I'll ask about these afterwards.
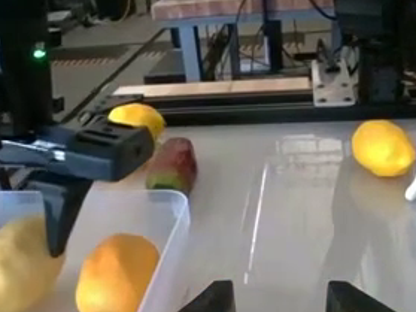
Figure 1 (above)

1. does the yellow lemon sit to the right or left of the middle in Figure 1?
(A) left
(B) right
(B)
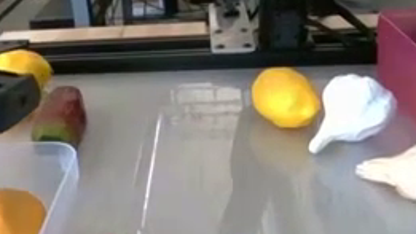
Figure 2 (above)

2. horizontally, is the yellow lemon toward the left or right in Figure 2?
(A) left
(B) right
(B)
